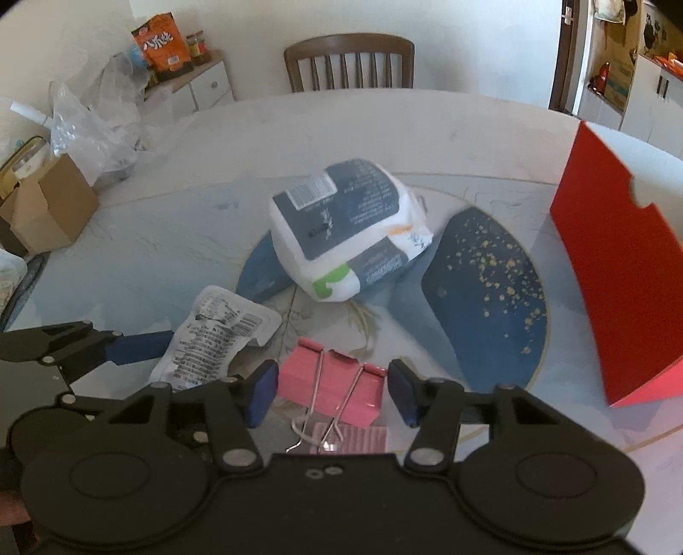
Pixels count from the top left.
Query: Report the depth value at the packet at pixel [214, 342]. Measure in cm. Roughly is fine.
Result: Its depth is about 20 centimeters.
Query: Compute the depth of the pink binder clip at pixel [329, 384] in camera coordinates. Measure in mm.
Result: The camera is 144 millimeters from the pink binder clip at pixel [329, 384].
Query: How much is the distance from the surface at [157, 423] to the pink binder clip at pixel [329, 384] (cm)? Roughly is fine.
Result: About 9 centimeters apart.
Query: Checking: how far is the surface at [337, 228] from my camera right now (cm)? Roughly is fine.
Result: That's 21 centimeters.
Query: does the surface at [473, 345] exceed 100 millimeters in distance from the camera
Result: Yes
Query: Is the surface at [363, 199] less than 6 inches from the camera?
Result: No
